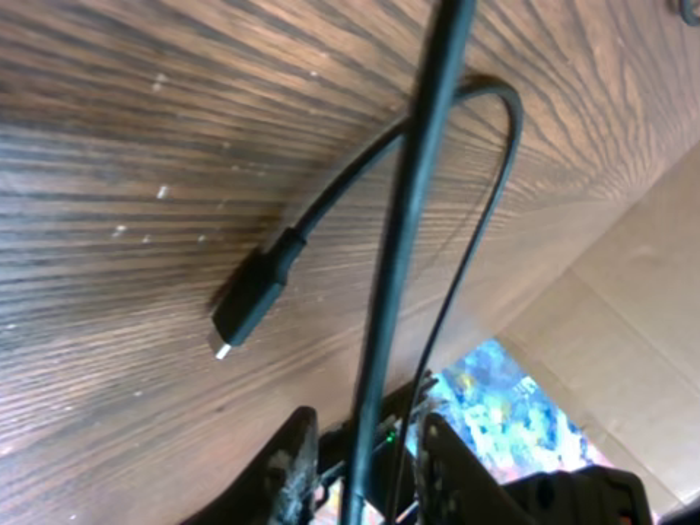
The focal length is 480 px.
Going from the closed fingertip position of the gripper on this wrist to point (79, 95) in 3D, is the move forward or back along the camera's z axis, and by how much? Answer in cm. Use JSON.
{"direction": "back", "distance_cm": 2.8}

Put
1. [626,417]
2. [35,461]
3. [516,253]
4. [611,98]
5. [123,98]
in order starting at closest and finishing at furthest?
1. [123,98]
2. [35,461]
3. [611,98]
4. [516,253]
5. [626,417]

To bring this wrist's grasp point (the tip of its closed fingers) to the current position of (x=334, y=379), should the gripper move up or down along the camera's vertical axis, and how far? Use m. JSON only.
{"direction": "down", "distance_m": 0.040}

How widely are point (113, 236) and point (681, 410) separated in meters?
0.978

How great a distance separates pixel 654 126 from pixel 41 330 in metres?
0.427

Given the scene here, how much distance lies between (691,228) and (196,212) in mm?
903

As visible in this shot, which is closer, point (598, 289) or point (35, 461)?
point (35, 461)

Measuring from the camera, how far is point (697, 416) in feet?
2.565

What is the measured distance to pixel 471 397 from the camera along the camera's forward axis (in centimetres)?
105.1

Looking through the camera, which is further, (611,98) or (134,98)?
(611,98)

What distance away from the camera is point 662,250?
31.27 inches

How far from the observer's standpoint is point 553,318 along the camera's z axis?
0.921m

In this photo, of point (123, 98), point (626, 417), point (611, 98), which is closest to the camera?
point (123, 98)

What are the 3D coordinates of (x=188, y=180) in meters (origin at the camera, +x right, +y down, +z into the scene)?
(-0.031, -0.016, 0.092)

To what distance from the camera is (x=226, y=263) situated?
122 mm

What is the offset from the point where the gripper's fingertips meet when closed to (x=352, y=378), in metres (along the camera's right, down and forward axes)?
(-0.002, 0.046, 0.234)

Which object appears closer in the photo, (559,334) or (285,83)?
(285,83)

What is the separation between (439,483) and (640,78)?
0.257 metres

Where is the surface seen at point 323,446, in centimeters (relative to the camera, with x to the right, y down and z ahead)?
(-2.4, 16.5, 42.3)

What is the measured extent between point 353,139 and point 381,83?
15 millimetres

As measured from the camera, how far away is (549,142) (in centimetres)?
22.0

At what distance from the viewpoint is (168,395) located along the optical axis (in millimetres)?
158

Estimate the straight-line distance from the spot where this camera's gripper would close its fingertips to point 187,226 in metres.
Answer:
0.057

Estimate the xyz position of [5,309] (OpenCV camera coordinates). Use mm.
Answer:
(-61, 8, 87)

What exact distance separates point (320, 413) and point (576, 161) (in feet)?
0.804

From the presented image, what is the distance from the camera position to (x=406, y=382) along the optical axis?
0.528 meters

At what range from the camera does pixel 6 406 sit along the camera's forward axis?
10.8cm
